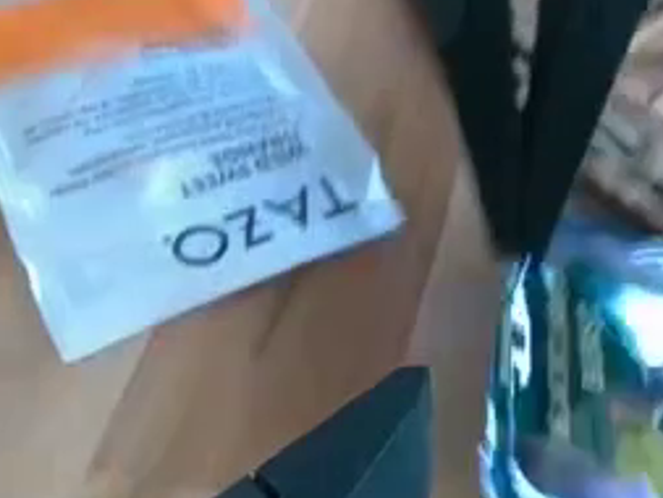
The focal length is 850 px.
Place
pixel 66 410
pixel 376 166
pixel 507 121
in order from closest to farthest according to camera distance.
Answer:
pixel 507 121 → pixel 66 410 → pixel 376 166

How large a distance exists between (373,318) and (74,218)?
0.056 m

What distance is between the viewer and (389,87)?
19.0 centimetres

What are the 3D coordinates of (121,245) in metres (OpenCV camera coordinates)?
(-0.036, -0.001, 0.163)

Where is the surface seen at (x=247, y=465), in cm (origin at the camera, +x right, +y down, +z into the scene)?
(-1.3, 3.6, 14.6)

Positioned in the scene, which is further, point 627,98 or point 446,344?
point 627,98

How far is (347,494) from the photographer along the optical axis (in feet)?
0.231

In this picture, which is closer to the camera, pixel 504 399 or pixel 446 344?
pixel 504 399

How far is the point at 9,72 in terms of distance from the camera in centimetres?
18.3

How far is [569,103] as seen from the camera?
0.120 meters

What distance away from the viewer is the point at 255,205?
16.9 cm

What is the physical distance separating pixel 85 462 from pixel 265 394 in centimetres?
3.0

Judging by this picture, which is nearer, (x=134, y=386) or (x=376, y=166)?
(x=134, y=386)

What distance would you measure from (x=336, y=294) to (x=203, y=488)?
41mm

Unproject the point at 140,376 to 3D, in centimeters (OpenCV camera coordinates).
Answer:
(-3.1, 2.2, 15.3)

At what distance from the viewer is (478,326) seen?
6.32 inches

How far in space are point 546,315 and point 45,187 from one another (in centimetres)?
9.4

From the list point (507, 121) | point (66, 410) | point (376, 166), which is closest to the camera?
point (507, 121)

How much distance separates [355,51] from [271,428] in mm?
89

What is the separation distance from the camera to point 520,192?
0.420 feet

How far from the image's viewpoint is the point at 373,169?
175 millimetres

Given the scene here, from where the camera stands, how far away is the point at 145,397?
15.1 cm

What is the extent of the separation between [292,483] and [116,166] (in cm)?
11.0
